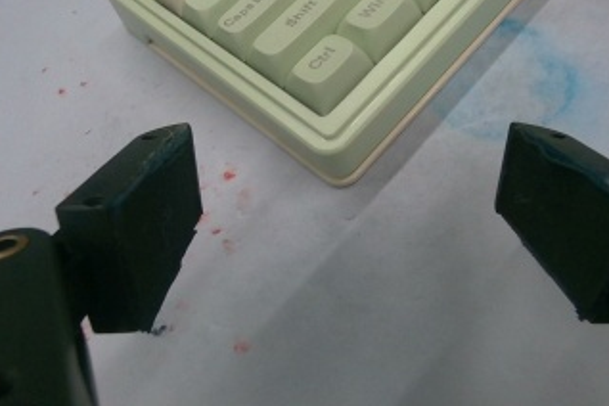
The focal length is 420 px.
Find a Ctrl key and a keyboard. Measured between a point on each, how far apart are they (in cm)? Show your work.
Ctrl key: pixel (334, 66), depth ~ 11.9 cm
Keyboard: pixel (322, 35), depth ~ 13.1 cm
Difference in the image plane ~ 1.3 cm
Depth difference = 13.1 - 11.9 = 1.2 cm
Distance = sqrt(difference in the image plane**2 + depth difference**2) = sqrt(1.3**2 + 1.2**2) = 1.8 cm
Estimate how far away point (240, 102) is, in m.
0.143
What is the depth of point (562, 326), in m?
0.101
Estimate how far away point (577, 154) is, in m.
0.082
